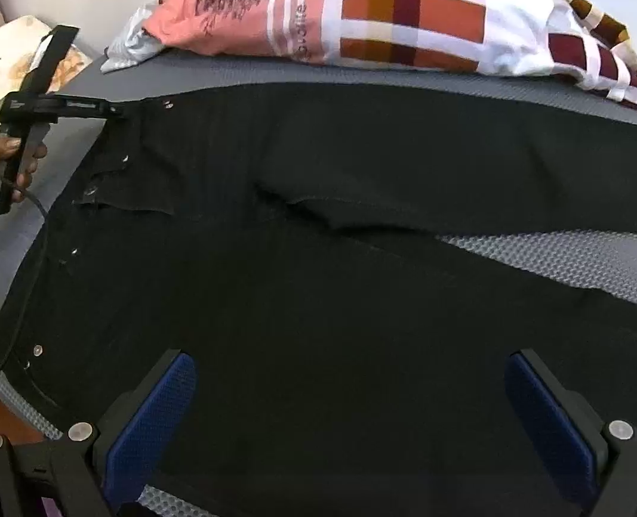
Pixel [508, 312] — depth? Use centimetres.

Close to 20.7 centimetres.

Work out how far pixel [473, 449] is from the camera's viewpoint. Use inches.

Its depth is about 6.8 inches.

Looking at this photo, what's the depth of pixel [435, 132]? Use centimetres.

Its depth is about 32.2 centimetres.

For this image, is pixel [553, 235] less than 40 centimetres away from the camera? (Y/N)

Y.

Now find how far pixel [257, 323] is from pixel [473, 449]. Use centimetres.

About 15.0 centimetres, straight-line.

